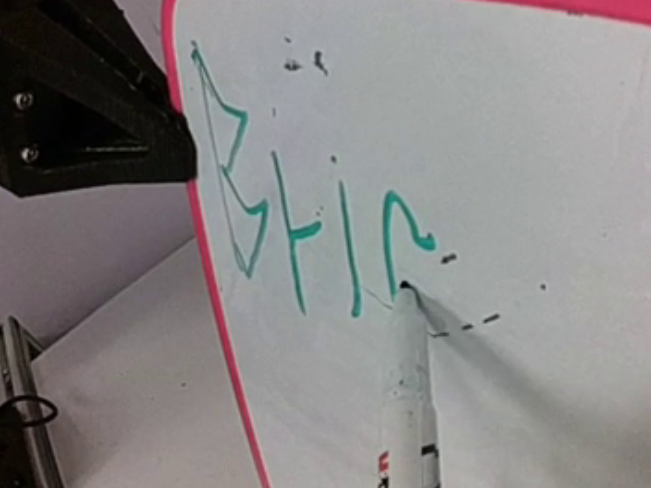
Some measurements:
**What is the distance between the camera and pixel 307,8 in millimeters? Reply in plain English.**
Around 120 mm.

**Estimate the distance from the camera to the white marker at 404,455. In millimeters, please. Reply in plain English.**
The depth is 97 mm.

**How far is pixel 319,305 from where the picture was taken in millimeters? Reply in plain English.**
164 mm or so.

